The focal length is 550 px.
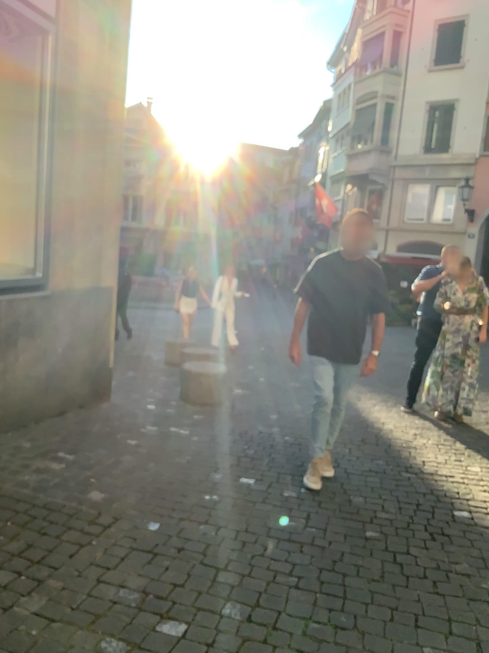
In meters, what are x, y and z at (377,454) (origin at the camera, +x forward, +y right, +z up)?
(4.40, 1.07, -1.08)

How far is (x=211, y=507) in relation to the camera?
3.13 m

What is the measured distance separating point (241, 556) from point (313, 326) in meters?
1.66

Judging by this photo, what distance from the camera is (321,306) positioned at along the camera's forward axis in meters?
3.75

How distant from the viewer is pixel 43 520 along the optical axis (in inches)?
108

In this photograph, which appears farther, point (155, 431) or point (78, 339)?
point (78, 339)

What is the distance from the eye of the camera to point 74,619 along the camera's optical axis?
203cm

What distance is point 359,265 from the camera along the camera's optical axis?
3766 mm

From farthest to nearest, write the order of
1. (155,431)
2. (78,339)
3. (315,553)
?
1. (78,339)
2. (155,431)
3. (315,553)

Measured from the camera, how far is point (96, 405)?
4.91 m

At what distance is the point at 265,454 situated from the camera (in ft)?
13.8

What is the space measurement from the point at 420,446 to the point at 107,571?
315 centimetres

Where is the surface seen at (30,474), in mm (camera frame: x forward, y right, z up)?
(3252, -1260, -916)

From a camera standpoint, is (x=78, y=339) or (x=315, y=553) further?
(x=78, y=339)

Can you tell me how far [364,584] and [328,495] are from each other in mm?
1009

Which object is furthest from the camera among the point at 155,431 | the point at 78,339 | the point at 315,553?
the point at 78,339

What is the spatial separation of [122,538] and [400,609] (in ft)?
4.28

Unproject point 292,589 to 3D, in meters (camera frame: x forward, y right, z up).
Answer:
(2.39, 0.21, -1.17)

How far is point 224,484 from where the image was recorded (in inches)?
138

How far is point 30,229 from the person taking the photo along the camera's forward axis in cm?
441

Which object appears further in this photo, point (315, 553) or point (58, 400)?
point (58, 400)

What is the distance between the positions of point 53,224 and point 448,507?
3533 millimetres

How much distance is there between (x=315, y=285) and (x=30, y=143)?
257 centimetres
